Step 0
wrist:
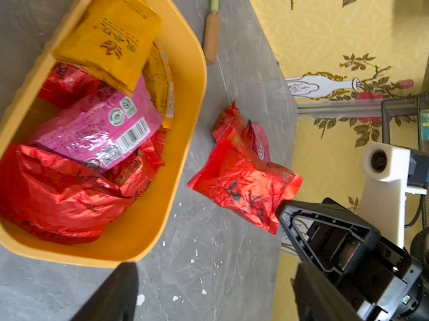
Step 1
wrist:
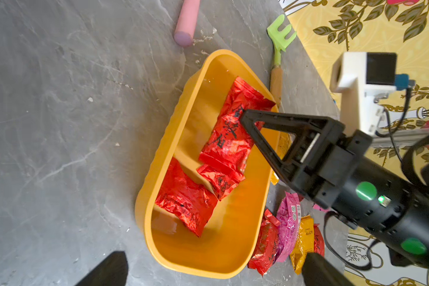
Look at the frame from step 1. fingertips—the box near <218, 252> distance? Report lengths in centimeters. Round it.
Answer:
18
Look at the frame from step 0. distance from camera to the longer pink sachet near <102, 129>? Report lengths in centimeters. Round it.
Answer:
21
